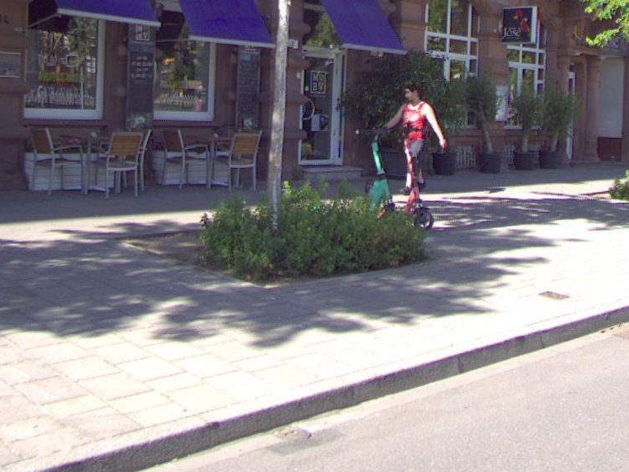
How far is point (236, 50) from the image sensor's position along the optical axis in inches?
539

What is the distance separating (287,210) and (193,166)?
19.7 ft

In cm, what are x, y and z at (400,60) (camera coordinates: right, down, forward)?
(159, -314, 1550)

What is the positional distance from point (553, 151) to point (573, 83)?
3336 mm

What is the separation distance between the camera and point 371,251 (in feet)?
25.1

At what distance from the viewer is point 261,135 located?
1267 cm

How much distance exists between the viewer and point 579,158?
22306mm

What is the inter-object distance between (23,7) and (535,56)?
14.8m

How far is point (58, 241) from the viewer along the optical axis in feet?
25.4

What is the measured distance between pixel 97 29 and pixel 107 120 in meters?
1.36

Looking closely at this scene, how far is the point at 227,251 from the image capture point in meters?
7.34

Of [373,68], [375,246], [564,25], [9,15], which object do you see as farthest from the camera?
[564,25]

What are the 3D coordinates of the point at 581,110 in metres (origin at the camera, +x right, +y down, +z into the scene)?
(6.42, -2.95, 20.59)

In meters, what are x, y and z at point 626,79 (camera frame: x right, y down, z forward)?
(9.20, -4.51, 25.26)

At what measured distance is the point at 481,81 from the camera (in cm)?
1829

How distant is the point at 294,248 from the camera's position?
24.0 ft

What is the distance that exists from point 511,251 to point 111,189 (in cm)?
560

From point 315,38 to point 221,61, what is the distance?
4143 mm

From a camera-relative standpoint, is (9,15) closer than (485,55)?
Yes

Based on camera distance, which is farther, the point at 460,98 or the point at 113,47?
the point at 460,98

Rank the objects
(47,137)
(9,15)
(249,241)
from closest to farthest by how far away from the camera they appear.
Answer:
(249,241) < (9,15) < (47,137)

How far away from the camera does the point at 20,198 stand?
10.1 m

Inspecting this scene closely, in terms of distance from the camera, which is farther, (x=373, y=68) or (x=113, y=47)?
(x=373, y=68)
